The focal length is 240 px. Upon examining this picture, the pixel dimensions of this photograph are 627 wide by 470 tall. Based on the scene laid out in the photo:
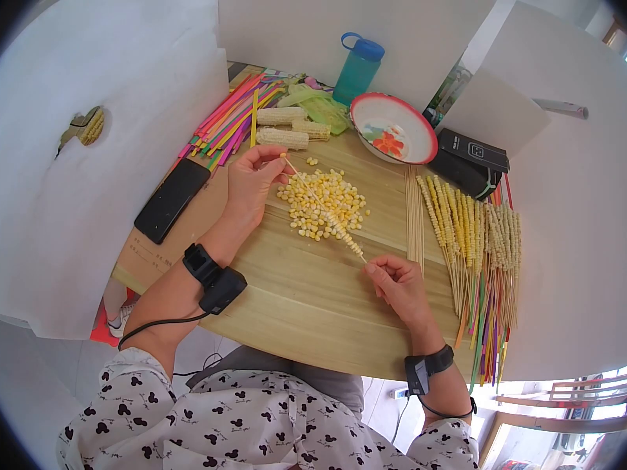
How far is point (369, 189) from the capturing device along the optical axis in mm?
458

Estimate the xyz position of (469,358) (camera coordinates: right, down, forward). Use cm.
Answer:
(31.3, 25.2, 36.2)

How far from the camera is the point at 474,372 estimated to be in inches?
13.67

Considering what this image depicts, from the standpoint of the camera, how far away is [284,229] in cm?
40.2

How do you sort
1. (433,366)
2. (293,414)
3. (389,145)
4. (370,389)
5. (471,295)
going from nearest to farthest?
1. (293,414)
2. (433,366)
3. (471,295)
4. (389,145)
5. (370,389)

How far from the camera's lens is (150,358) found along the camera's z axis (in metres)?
0.22

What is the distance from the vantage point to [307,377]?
0.43 meters

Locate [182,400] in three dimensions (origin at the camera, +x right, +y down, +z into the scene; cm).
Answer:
(-16.0, 20.0, 20.6)

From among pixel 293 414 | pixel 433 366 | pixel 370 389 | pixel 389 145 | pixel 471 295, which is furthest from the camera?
pixel 370 389

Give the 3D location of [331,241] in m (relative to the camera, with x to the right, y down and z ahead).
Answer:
(0.031, 0.011, 0.408)

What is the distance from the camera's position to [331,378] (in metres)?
0.44

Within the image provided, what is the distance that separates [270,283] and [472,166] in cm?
50.6

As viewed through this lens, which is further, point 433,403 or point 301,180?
point 301,180

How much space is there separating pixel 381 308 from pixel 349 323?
0.06 meters

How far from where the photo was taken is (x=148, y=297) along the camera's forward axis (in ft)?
0.89

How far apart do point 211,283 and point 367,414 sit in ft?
3.60

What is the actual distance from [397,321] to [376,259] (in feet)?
0.38

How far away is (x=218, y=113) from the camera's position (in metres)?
0.45

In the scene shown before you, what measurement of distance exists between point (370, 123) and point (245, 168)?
34.6 cm

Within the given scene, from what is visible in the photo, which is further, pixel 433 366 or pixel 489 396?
pixel 489 396

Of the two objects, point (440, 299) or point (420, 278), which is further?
point (440, 299)

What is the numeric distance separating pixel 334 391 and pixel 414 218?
15.42 inches

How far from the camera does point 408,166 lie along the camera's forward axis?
1.639 ft
